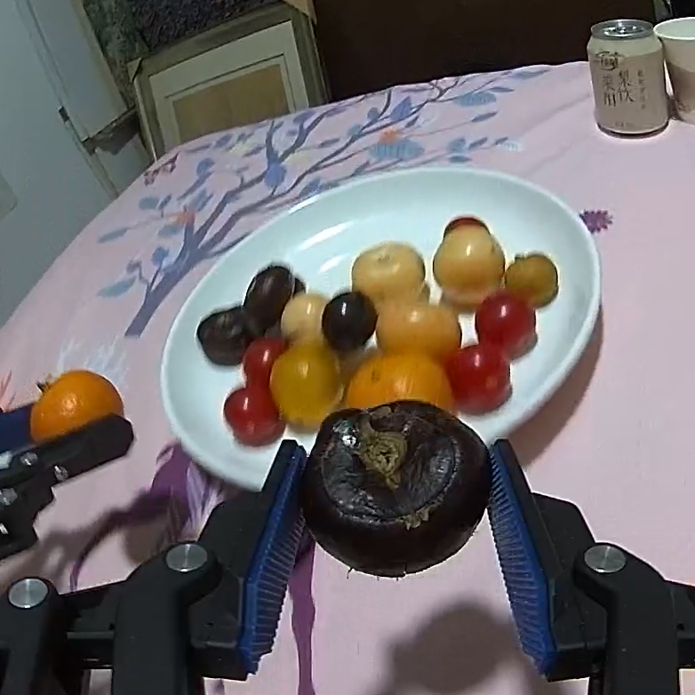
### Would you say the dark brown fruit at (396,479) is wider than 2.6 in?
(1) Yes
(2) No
(2) No

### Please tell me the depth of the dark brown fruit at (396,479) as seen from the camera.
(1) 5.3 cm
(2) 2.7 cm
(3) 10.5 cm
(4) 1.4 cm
(3) 10.5 cm

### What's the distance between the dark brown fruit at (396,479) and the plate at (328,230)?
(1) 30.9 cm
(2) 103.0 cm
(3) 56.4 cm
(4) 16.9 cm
(1) 30.9 cm

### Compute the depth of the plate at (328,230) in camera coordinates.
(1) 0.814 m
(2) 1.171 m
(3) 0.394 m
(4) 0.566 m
(3) 0.394 m

